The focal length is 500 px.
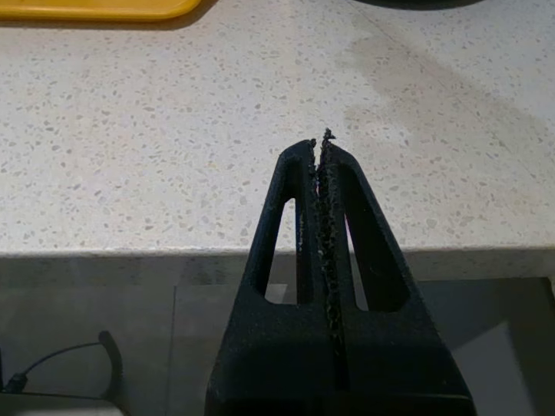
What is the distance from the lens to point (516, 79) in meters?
0.319

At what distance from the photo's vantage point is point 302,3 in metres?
0.347

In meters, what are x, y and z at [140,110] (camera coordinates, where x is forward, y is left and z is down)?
(0.281, 0.080, -0.057)

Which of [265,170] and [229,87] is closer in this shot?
[265,170]

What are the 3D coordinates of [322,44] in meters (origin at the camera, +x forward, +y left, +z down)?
(0.325, -0.030, -0.110)

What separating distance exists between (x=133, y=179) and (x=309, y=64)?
0.136 meters

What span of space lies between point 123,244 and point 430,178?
165 mm

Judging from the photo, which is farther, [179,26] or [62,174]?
[179,26]

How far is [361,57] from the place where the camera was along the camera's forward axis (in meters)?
0.320

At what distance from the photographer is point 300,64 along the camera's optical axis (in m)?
0.312

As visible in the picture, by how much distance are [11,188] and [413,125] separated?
0.224m

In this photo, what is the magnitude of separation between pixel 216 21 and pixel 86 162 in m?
0.138

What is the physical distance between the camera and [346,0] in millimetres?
352

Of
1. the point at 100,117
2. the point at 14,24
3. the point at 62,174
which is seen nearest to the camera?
the point at 62,174

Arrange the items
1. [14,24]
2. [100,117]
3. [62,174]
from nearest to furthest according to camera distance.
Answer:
[62,174]
[100,117]
[14,24]

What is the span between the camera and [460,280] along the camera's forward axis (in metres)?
0.275

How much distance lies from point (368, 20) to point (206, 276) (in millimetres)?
215

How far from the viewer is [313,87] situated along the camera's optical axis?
0.301 m

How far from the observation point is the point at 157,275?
0.808 feet

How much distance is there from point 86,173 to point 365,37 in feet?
0.668

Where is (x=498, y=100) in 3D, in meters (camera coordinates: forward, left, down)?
(0.307, -0.138, -0.067)

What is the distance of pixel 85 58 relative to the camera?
0.984 feet
